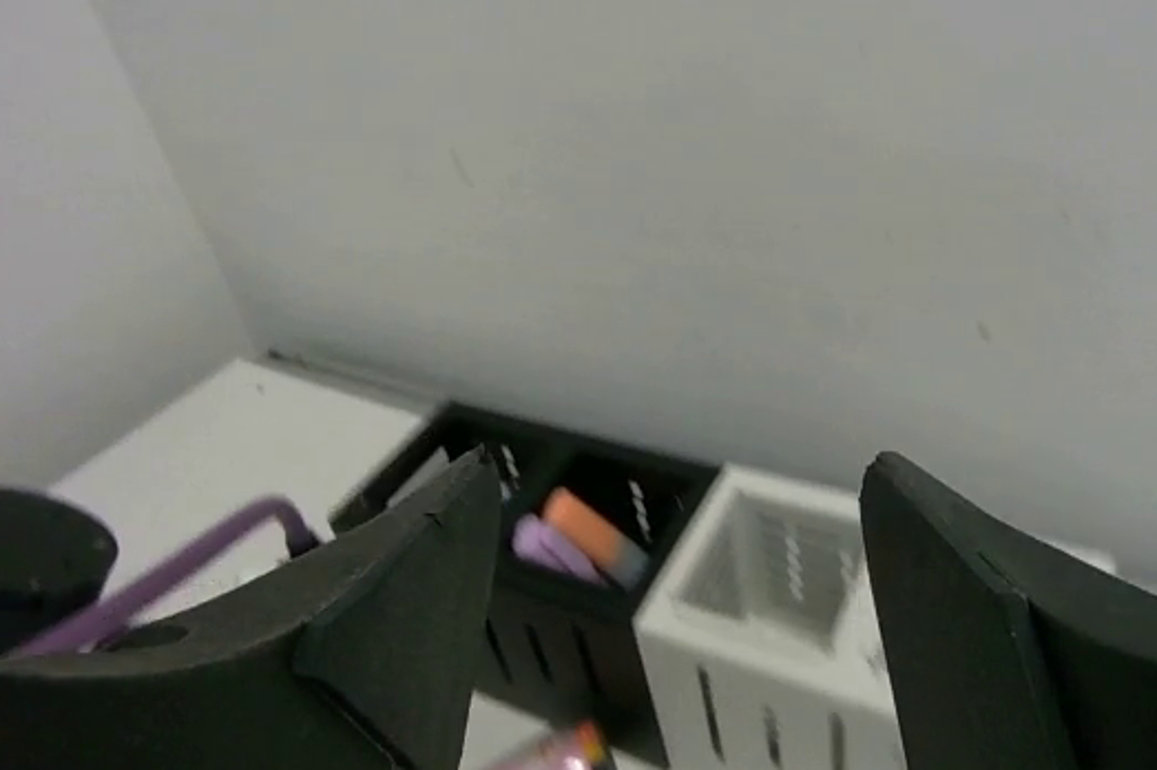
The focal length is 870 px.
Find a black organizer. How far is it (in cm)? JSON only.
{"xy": [560, 658], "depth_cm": 43.6}
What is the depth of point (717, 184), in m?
0.557
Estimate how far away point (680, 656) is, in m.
0.381
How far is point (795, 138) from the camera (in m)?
0.515
